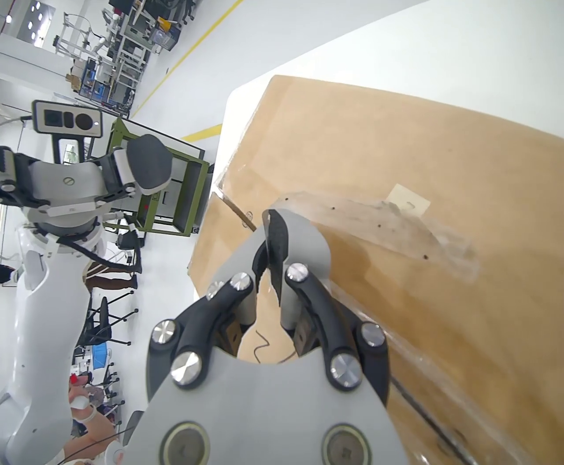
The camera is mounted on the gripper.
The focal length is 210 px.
Question: Going by depth from the camera, is pixel <264, 45> the nearer one relative to pixel <79, 223>? Format: JSON
Answer: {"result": false}

Question: Next, the distance between pixel <264, 45> and pixel <396, 14>. [m] Format: JSON
Answer: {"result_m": 1.83}

Question: In this picture, how far from the camera is pixel <322, 337> (m)? Format: JSON
Answer: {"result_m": 0.06}

Question: How far is pixel <396, 14> from where the picture was taken (m)? Format: JSON
Answer: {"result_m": 0.26}

Question: Quick one: depth of pixel <148, 312> (m)? Format: JSON
Answer: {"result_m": 2.50}

Question: What's the length of the vector from pixel <269, 49> to pixel <322, 337> (m)? Format: JSON
Answer: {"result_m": 2.10}

